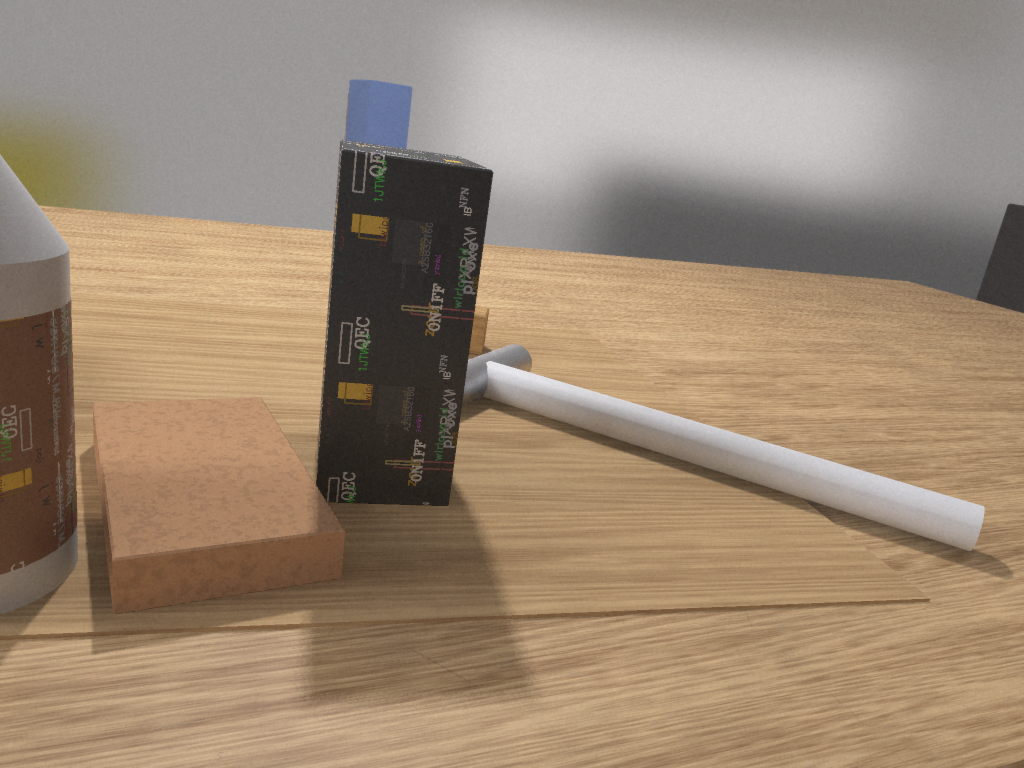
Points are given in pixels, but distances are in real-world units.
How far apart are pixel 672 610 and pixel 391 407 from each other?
0.491 ft

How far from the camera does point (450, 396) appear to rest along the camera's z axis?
14.09 inches

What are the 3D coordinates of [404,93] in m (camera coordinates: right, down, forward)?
(-0.356, -0.962, 2.584)

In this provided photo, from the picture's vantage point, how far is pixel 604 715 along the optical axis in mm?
258

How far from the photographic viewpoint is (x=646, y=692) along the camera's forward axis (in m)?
0.272

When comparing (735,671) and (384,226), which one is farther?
(384,226)

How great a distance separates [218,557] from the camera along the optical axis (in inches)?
10.93

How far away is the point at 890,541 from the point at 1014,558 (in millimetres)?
69

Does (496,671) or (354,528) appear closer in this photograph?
(496,671)

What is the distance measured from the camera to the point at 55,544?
27.1cm

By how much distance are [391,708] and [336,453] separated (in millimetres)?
137

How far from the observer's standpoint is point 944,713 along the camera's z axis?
285 mm

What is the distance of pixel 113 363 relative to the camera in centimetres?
49.4

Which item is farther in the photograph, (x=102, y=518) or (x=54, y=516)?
(x=102, y=518)

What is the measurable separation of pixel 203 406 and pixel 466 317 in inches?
5.84

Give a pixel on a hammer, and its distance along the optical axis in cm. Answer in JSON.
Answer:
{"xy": [725, 450], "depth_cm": 45.4}

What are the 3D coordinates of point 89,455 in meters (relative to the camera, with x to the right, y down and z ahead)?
(-0.202, 0.034, 0.373)

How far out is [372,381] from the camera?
1.140ft
